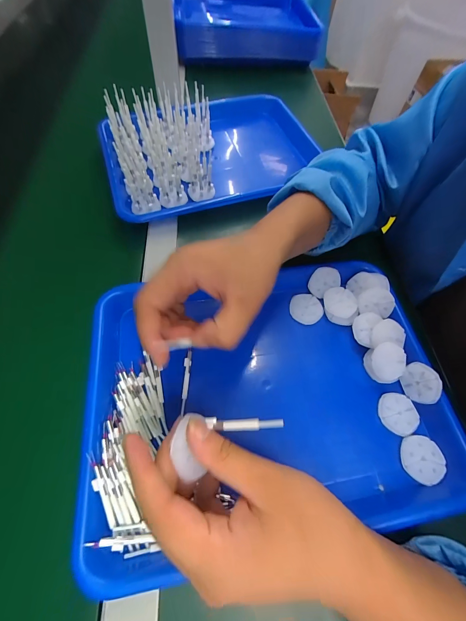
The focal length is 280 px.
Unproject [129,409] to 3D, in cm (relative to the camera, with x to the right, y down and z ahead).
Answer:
(-9.6, 9.0, 27.2)

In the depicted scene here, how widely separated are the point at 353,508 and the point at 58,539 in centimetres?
70.8

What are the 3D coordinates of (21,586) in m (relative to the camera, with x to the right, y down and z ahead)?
(-0.394, 0.510, 0.576)

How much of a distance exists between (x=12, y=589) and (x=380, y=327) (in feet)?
2.607

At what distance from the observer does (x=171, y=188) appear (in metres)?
0.393

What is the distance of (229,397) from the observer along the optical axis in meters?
0.301

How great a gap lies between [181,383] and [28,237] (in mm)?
527

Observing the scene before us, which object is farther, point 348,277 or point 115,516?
point 348,277

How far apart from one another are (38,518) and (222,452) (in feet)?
2.338

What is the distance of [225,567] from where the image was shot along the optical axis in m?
0.153

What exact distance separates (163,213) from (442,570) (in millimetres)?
416

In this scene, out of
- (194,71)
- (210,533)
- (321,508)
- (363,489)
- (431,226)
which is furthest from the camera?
(194,71)

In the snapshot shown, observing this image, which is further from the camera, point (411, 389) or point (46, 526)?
point (46, 526)

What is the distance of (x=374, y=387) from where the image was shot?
0.309m

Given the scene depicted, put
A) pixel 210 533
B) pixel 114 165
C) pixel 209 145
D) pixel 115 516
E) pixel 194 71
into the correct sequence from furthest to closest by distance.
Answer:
pixel 194 71 > pixel 209 145 > pixel 114 165 > pixel 115 516 > pixel 210 533

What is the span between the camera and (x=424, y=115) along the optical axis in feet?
0.862

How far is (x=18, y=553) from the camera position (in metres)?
0.600

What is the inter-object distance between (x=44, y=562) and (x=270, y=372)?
0.684 meters

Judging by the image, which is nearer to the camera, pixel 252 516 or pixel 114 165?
pixel 252 516

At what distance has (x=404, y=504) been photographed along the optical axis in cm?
24.6

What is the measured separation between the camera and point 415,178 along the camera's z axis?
0.283 meters

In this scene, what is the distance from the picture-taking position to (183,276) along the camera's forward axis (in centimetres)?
20.8

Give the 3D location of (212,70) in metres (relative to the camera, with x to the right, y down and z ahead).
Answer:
(-0.048, -0.563, 0.615)
